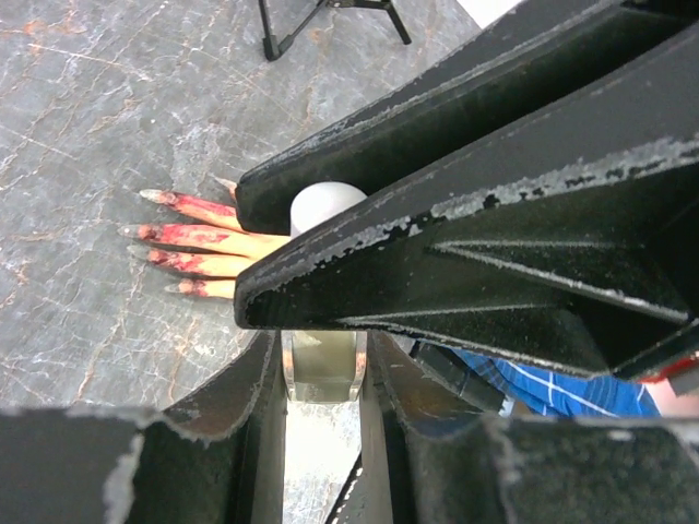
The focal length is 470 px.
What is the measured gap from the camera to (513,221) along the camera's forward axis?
7.6cm

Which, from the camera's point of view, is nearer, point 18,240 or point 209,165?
point 18,240

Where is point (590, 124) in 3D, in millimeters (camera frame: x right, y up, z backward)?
(32, 18, -64)

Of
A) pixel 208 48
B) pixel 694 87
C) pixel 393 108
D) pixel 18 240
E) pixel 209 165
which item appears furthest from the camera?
pixel 208 48

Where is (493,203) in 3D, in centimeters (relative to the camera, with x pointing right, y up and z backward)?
(2.0, 0.8, -6.8)

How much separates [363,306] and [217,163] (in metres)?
0.33

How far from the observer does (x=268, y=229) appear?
9.9cm

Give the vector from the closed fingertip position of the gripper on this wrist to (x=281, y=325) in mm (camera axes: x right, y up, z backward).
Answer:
(-6, 7, 58)

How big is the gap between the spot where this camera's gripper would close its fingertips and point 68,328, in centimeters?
23.4

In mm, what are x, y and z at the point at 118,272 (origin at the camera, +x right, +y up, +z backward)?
(-163, -7, -326)

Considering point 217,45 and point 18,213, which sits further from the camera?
point 217,45

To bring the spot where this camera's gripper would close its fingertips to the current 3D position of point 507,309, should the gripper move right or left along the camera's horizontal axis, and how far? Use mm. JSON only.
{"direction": "right", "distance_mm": 40}

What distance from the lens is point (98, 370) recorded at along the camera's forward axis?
303 millimetres

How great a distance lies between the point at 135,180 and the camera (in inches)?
13.78

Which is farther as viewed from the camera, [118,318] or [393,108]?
[118,318]

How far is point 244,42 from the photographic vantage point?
43.9cm

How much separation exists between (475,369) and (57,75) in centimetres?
41.8

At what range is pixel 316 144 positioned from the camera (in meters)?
0.09

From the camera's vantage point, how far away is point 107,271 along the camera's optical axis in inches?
12.70

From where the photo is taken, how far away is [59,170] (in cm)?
32.3

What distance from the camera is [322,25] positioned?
49.9cm

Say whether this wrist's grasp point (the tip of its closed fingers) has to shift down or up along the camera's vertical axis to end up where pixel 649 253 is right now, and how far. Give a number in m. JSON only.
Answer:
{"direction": "up", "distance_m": 0.020}

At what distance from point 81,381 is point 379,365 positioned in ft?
0.89

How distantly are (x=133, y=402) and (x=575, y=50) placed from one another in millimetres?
322

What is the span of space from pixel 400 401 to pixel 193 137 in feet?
1.17

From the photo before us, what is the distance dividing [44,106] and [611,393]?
562 millimetres

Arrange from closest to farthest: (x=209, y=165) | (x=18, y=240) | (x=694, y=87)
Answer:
(x=694, y=87) → (x=18, y=240) → (x=209, y=165)
